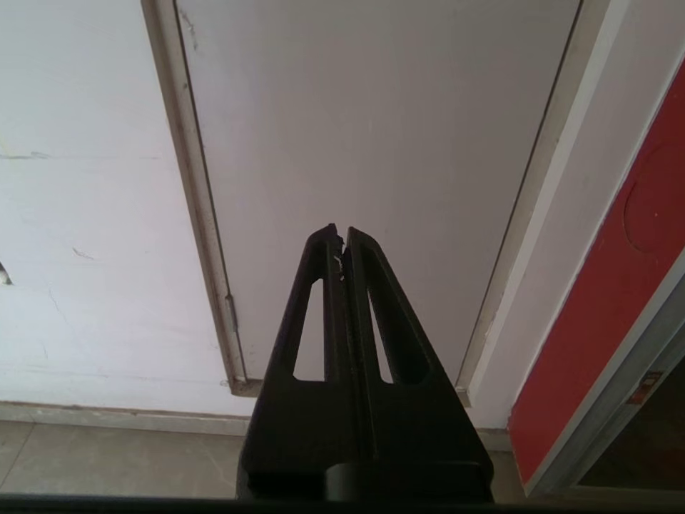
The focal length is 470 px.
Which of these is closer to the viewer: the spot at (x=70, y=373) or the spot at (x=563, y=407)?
the spot at (x=563, y=407)
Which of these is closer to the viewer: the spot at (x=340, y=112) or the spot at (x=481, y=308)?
the spot at (x=340, y=112)
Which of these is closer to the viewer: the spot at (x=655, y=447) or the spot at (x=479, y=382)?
the spot at (x=655, y=447)
